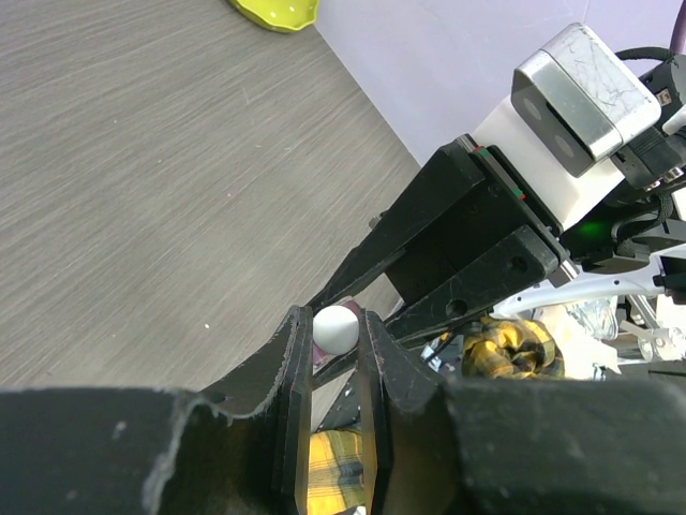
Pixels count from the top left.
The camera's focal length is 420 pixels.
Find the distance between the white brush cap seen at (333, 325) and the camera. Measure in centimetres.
13.4 cm
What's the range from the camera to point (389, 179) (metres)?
0.749 m
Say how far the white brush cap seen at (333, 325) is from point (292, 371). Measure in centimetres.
4.8 cm
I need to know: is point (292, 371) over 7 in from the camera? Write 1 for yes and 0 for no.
0
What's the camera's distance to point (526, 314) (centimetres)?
86.1 cm
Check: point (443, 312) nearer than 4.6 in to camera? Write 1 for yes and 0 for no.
0
